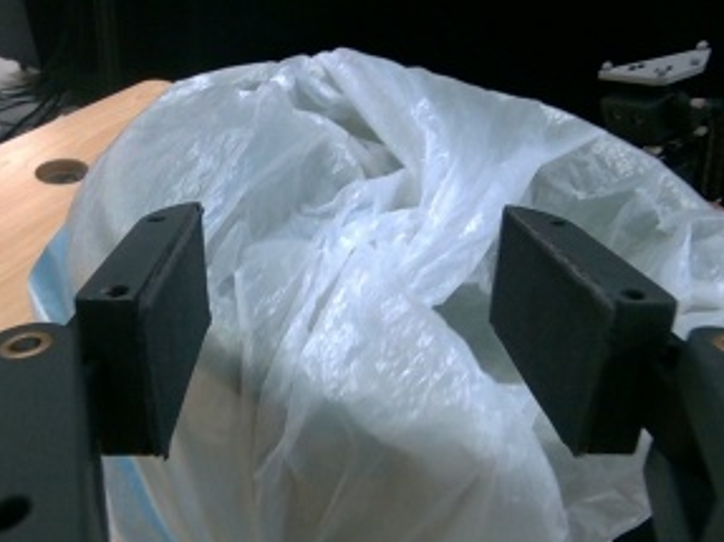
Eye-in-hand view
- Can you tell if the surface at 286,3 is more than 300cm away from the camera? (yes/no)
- No
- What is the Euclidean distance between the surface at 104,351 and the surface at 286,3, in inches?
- Somewhere around 58.3in.
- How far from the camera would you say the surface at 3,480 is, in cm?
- About 5.0cm.
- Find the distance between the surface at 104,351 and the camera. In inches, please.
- It's roughly 2.8in from the lens.
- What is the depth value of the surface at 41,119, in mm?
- The surface at 41,119 sits about 1737mm away.
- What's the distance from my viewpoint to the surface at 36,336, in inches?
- Its depth is about 2.8in.
